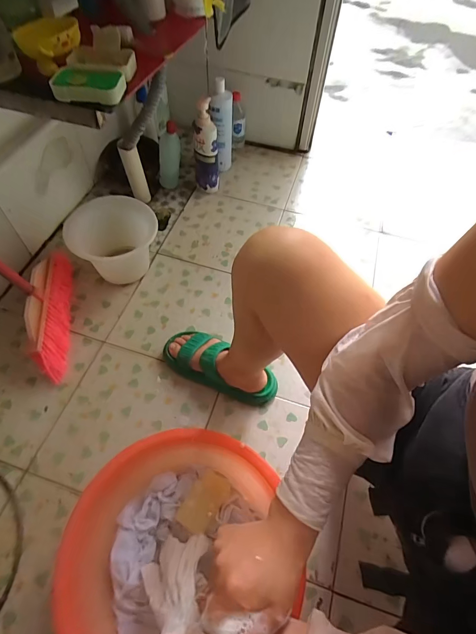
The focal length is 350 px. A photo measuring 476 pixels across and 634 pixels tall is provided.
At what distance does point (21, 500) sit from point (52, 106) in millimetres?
716

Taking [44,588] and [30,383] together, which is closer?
[44,588]

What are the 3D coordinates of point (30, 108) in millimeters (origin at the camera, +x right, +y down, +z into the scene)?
(-373, -375, 625)

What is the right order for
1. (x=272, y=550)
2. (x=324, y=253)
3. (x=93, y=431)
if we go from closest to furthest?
1. (x=272, y=550)
2. (x=324, y=253)
3. (x=93, y=431)

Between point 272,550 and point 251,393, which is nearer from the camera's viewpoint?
point 272,550

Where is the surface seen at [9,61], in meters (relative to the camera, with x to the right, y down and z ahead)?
(-0.393, -0.440, 0.598)

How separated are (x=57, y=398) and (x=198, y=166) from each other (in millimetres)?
755

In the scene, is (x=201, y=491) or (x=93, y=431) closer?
(x=201, y=491)

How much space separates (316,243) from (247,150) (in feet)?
3.271

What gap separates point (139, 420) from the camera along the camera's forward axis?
2.415 ft

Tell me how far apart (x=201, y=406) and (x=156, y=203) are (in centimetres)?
66.8

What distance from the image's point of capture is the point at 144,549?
1.871 feet

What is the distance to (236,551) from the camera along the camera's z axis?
1.093 ft

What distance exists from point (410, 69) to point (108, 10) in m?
2.017

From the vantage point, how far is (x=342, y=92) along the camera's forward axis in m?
1.893

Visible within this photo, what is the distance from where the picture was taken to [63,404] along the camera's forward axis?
0.747 m

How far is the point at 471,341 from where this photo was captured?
255 mm

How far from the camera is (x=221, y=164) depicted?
118.1cm

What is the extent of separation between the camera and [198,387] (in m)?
0.769

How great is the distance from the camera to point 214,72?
1078 millimetres

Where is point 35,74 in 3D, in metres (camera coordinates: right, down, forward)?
(-0.378, -0.452, 0.647)

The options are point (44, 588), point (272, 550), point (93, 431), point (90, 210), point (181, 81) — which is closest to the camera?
point (272, 550)

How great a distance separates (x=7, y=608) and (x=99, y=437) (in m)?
0.286
